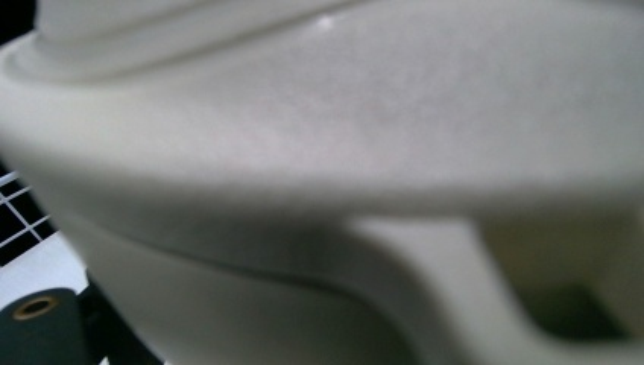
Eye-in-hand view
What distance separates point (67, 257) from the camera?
Roughly 22.1 cm from the viewpoint.
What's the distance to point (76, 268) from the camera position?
The depth is 21.3 cm.
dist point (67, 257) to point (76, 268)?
Approximately 1.6 cm.
